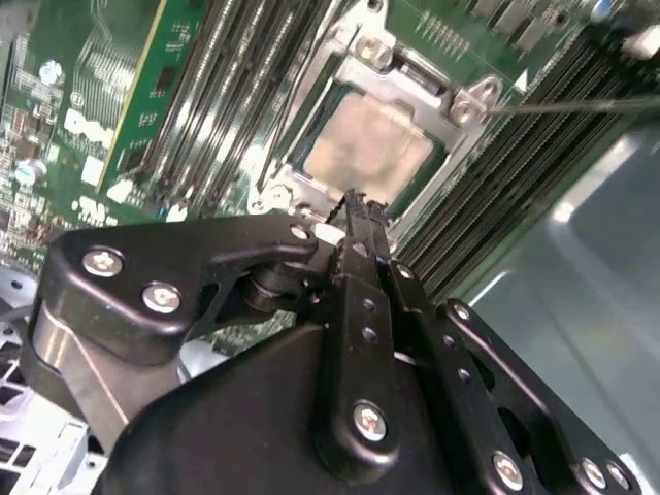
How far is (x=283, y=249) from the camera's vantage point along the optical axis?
106mm

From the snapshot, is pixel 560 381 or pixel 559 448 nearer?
pixel 559 448

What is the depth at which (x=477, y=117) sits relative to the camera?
0.540 ft

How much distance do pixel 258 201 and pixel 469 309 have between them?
0.344ft

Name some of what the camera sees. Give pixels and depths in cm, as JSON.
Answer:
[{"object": "silver cpu cover", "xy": [299, 124], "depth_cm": 16.4}, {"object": "pale cpu", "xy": [371, 153], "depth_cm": 16.7}, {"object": "thin metal rod", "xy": [579, 106], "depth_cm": 16.5}]

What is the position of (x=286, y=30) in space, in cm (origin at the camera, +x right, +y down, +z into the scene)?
(-1.5, -7.8, 14.7)

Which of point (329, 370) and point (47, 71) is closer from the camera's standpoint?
point (329, 370)

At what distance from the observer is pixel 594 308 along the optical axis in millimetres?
154

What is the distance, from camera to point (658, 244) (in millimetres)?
146

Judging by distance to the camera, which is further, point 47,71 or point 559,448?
point 47,71

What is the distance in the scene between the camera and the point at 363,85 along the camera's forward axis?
0.154 metres

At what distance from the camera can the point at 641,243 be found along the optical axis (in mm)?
151

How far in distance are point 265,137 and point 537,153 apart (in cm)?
11.7

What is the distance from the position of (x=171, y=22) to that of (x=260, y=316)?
9.3 cm

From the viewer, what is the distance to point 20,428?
21.0 cm

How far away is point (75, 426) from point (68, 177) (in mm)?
140

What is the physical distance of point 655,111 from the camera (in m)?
0.166

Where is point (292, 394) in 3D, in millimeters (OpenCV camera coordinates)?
(-6, 25, 69)
